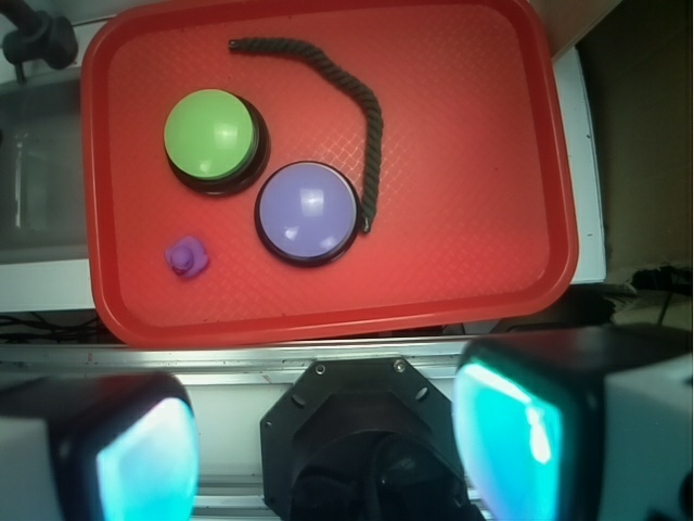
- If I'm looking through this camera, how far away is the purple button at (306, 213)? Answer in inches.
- 10.8 in
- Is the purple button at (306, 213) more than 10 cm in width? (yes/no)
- no
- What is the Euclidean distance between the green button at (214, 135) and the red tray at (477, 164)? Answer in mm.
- 223 mm
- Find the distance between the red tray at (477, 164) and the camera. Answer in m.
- 0.311 m
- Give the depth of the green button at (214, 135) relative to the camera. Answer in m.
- 0.273 m
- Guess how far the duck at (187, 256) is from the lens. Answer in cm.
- 28.3 cm
